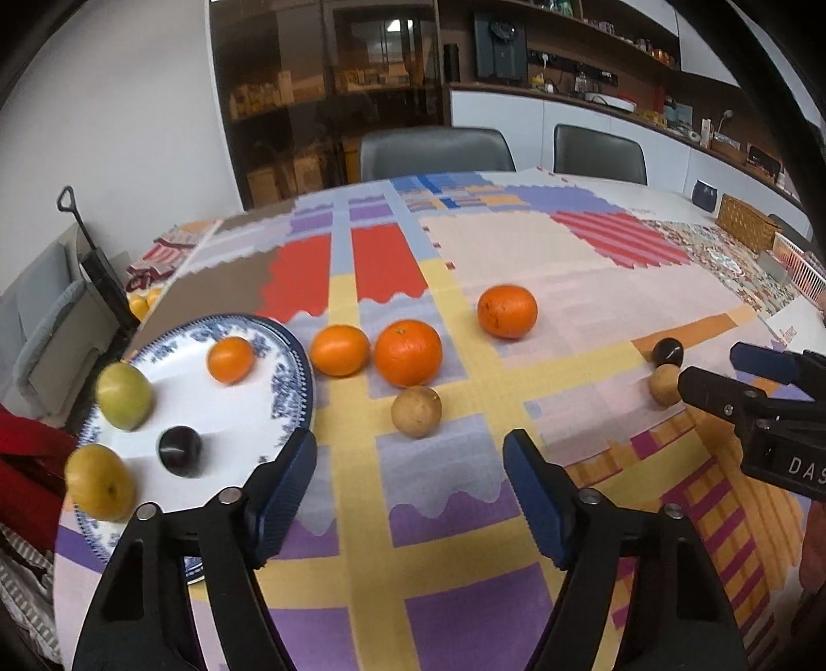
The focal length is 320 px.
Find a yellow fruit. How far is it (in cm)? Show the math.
Position in the image: (417, 409)
Opposite edges: (399, 429), (435, 392)
Size in pixels = √((435 − 399)² + (429 − 392)²) = 52 px
Actual size ≈ 2.6 cm
Depth = focal length × actual size ÷ size in pixels = 320 × 2.6 ÷ 52 = 16.0 cm
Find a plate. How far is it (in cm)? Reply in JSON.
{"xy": [245, 422], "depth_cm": 16.9}
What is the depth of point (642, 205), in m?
0.488
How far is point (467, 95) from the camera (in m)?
0.836
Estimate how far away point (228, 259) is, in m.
0.363
